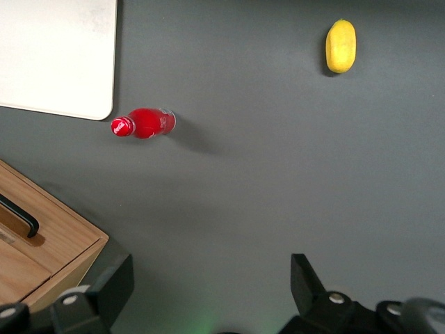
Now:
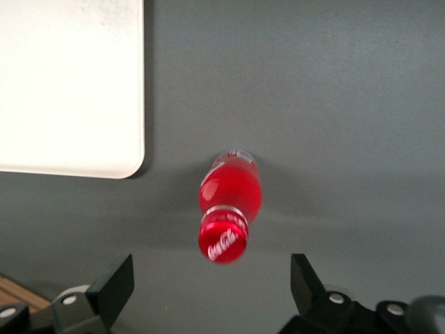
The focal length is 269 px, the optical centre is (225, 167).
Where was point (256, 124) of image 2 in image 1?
[175, 94]
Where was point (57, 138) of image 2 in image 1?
[64, 94]
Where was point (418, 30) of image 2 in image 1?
[266, 48]
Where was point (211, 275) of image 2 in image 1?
[147, 185]
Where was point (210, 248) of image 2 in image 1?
[114, 128]
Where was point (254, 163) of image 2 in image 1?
[170, 115]
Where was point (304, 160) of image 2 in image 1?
[202, 118]
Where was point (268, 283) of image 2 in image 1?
[181, 193]
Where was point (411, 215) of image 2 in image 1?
[265, 157]
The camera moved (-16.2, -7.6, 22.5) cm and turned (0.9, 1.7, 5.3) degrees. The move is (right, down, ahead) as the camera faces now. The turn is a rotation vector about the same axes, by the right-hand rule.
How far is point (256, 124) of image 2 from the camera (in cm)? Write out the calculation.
Match in image 1: (175, 94)
Lens distortion: small
With the camera's turn undone = (175, 94) rotated by (-0.9, -1.7, -5.3) degrees = (161, 103)
Parallax in x = 161 - 256 = -95 px
Pixels from centre = 161 - 225 = -64 px
Depth = (focal length * move right - pixels from centre * move ahead) / parallax = (269 * (-16.2) - (-64) * 22.5) / (-95) = (-4357.8 - (-1440)) / (-95) = -2917.8 / (-95) = 30.7 cm
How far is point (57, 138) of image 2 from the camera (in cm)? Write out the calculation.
Match in image 1: (64, 94)
Lens distortion: small
With the camera's turn undone = (64, 94) rotated by (-0.9, -1.7, -5.3) degrees = (48, 113)
Parallax in y = 113 - 138 = -25 px
Pixels from centre = 113 - 167 = -54 px
Depth = (focal length * move down - pixels from centre * move ahead) / parallax = (269 * (-7.6) - (-54) * 22.5) / (-25) = (-2044.4 - (-1215)) / (-25) = -829.4 / (-25) = 33.2 cm
